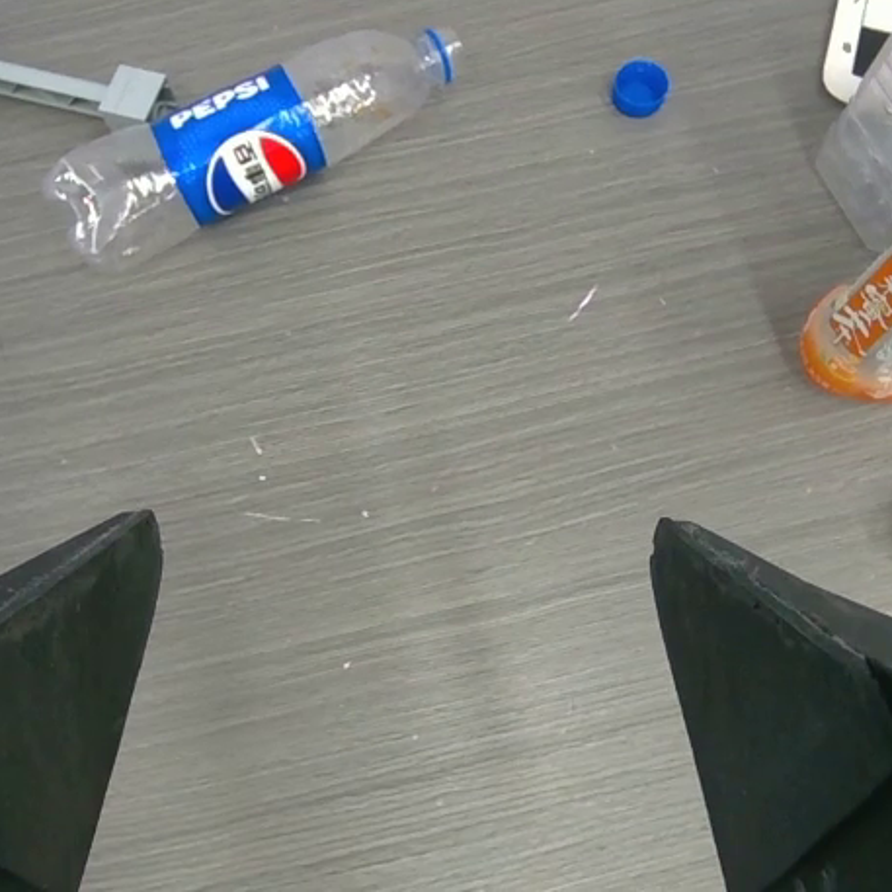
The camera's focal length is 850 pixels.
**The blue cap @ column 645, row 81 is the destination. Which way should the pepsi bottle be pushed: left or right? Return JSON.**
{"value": "right"}

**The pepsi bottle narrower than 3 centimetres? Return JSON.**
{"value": false}

